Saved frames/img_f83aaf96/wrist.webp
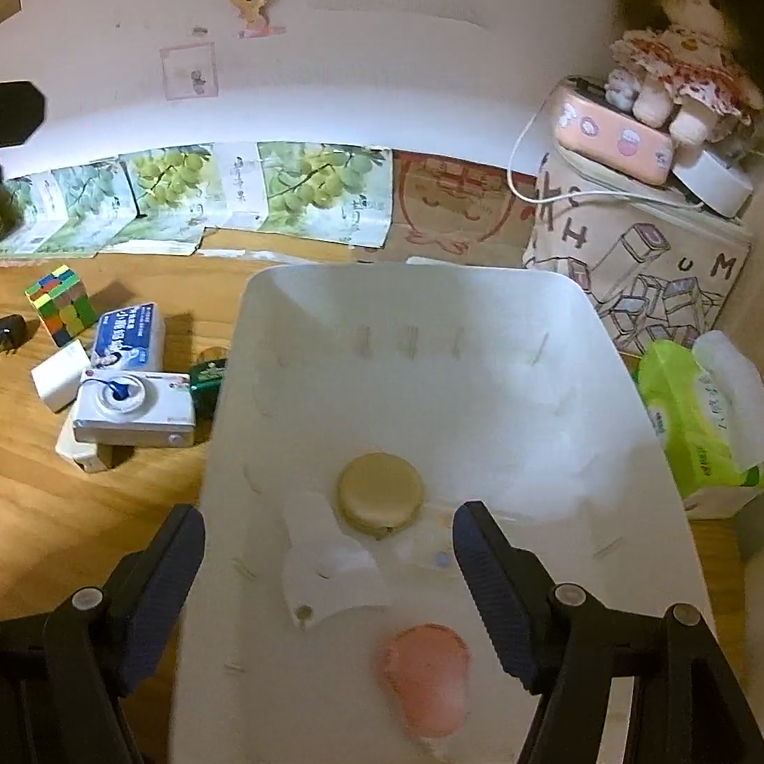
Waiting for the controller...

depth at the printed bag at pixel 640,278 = 28.7 centimeters
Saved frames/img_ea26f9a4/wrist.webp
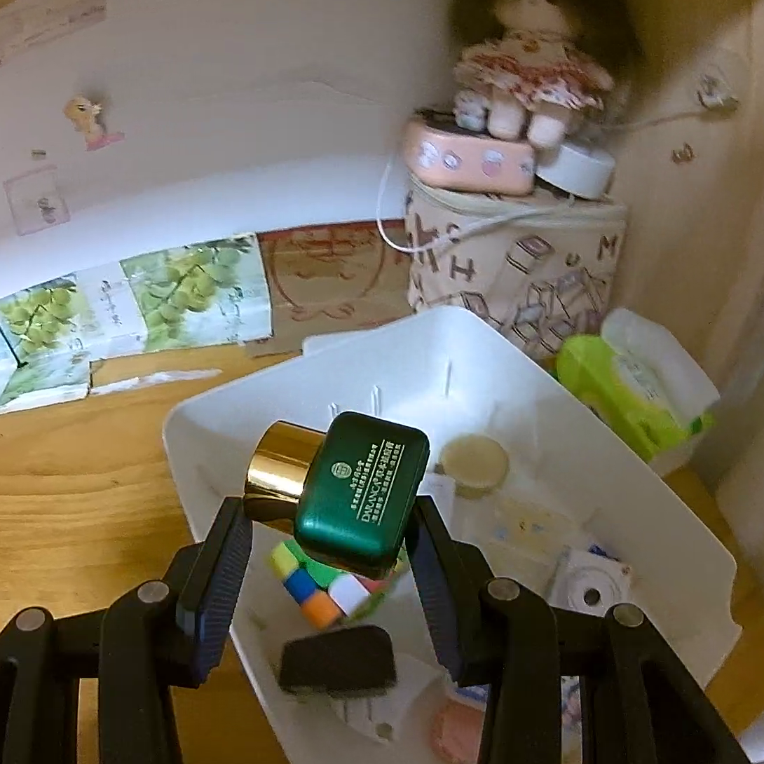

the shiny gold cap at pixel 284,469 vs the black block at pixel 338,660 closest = The shiny gold cap
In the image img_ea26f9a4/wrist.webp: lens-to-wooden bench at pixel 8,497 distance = 32.7 centimeters
